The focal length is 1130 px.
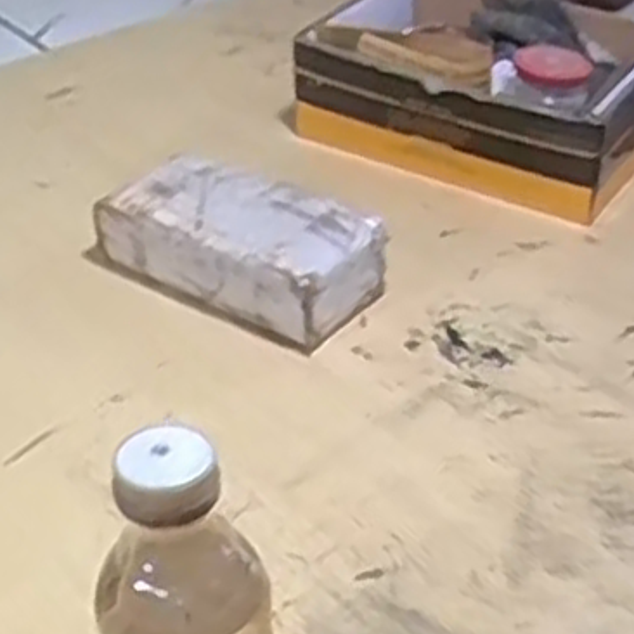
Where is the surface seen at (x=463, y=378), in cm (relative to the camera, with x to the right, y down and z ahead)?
(10.6, 4.5, 81.2)

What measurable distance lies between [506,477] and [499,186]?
1.258 ft

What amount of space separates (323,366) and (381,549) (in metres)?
0.196

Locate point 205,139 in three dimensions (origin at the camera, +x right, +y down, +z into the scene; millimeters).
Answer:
(-110, -175, 1139)

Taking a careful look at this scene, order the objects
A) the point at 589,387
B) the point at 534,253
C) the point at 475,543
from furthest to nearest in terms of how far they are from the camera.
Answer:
the point at 534,253
the point at 589,387
the point at 475,543

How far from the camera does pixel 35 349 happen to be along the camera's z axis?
854mm

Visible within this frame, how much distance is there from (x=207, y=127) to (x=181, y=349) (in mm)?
373

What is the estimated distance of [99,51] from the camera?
4.197 ft

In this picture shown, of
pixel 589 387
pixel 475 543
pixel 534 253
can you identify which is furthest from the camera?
pixel 534 253

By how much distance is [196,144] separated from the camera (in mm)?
1137

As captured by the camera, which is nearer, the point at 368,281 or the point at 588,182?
the point at 368,281

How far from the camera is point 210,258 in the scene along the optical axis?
2.827ft

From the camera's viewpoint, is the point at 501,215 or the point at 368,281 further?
the point at 501,215

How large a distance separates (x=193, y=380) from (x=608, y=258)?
0.370 metres

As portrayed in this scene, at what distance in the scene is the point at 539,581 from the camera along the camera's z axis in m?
0.646

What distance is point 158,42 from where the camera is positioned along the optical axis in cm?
130.2

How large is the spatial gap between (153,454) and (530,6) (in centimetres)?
89.8

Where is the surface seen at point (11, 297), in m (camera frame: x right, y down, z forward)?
(-0.242, -0.015, 0.913)

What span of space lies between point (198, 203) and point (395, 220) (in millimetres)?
183

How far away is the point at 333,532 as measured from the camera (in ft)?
2.244

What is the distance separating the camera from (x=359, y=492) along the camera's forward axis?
71.4 cm

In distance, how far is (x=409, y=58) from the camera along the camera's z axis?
1.040m

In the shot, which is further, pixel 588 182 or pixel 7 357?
pixel 588 182
